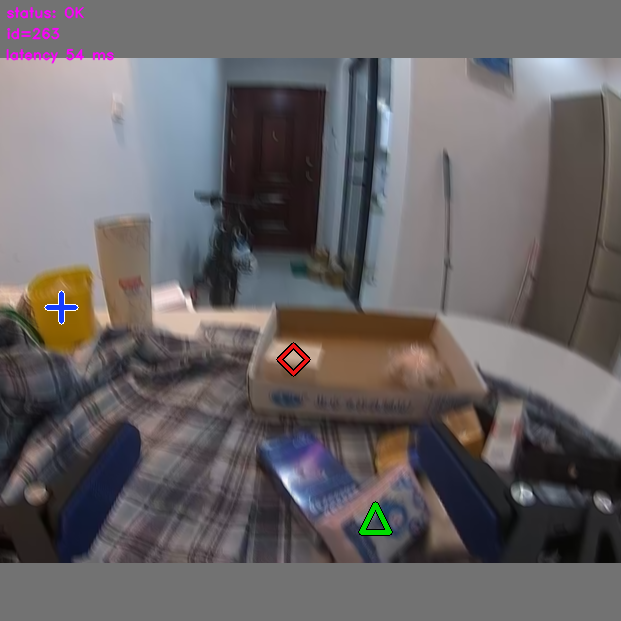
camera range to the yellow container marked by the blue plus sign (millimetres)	355
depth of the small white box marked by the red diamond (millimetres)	313
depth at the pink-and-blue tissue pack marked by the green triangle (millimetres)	169
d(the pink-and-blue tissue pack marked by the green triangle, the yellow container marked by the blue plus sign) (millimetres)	436
